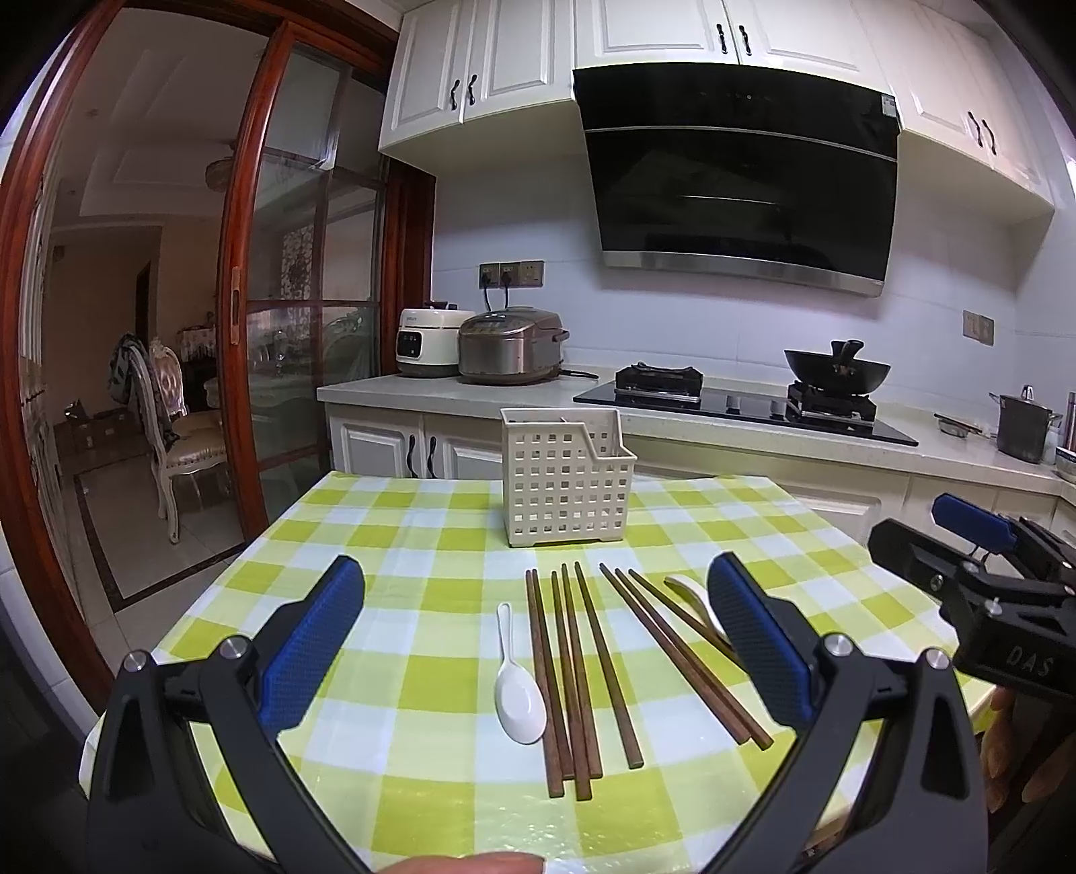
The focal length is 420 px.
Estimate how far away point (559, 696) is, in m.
0.257
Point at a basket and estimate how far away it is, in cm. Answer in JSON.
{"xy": [569, 468], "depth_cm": 45.2}
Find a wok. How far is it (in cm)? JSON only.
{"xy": [838, 374], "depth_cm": 75.2}
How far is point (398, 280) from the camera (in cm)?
150.7
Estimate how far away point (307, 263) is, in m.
1.145
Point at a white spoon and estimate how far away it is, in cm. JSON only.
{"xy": [517, 696], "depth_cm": 23.9}
